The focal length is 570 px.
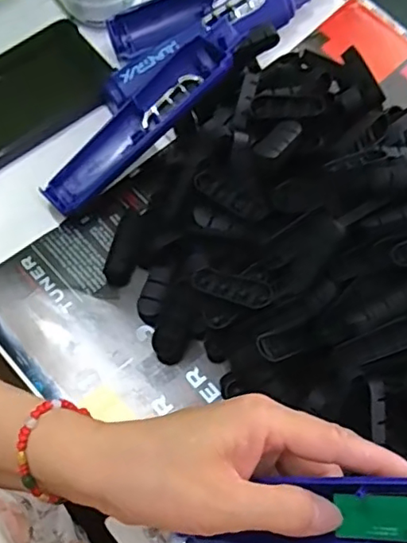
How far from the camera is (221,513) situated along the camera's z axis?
222 millimetres

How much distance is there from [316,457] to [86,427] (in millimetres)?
107

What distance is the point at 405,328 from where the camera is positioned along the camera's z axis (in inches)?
11.88

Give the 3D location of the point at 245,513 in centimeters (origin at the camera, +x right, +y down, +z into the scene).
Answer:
(1.7, 10.0, 22.2)

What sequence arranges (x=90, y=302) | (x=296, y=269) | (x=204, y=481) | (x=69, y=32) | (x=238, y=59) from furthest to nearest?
(x=69, y=32), (x=238, y=59), (x=90, y=302), (x=296, y=269), (x=204, y=481)

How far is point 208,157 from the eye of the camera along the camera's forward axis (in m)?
0.37

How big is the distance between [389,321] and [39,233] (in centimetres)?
23.8

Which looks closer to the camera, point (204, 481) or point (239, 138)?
point (204, 481)

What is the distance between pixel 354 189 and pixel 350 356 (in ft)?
0.32

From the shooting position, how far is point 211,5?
1.521 ft

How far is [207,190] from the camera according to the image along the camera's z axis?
0.36 metres

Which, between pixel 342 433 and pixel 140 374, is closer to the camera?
pixel 342 433

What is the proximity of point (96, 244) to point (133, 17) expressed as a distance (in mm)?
183

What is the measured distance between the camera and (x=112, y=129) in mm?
409

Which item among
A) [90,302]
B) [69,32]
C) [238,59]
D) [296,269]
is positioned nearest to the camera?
[296,269]

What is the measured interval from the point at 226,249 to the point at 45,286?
0.403 feet

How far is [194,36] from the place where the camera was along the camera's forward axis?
0.42 m

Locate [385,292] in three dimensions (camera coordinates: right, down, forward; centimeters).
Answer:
(10.1, 1.3, 31.3)

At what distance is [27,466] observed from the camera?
0.856 feet

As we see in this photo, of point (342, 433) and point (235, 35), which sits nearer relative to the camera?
point (342, 433)

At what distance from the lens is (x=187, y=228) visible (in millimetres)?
353

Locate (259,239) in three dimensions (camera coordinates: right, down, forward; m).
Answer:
(0.034, -0.017, 0.346)

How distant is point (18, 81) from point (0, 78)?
0.051 feet
